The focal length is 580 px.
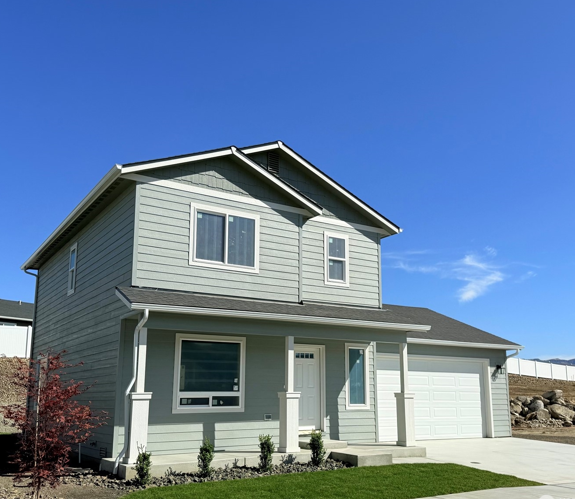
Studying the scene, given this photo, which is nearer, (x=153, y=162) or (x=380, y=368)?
(x=153, y=162)

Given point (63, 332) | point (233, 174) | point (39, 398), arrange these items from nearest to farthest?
1. point (39, 398)
2. point (233, 174)
3. point (63, 332)

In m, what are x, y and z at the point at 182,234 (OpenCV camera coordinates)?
(-2.33, -0.33, 12.92)

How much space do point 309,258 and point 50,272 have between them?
9278mm

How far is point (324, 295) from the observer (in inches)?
599

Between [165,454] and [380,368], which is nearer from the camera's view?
[165,454]

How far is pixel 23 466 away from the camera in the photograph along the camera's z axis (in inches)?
300

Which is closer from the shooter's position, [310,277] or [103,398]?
[103,398]

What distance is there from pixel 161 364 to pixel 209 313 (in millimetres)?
1718

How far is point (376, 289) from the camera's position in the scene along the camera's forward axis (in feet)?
53.6

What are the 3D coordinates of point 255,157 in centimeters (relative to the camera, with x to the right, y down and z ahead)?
(-85, -243, 1532)

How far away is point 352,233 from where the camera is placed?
53.3 feet

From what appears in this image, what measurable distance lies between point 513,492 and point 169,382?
269 inches

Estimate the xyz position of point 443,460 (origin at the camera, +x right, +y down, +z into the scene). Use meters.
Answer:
(3.53, 4.75, 13.03)

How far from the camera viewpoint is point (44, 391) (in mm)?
7881

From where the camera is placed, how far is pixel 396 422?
52.9 ft

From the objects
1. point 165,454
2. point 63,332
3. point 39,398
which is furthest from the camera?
point 63,332

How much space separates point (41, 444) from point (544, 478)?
29.6ft

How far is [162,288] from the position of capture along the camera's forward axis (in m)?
12.4

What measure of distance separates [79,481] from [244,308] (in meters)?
4.36

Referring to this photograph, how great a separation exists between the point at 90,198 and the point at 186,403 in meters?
5.36

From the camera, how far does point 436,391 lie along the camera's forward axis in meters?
18.0

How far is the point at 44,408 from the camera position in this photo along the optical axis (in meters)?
7.82
